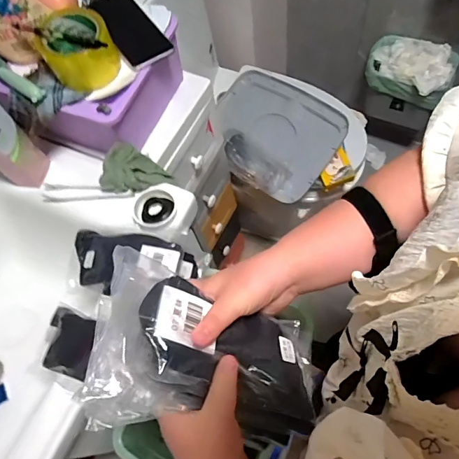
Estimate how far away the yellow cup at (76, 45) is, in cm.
58.1
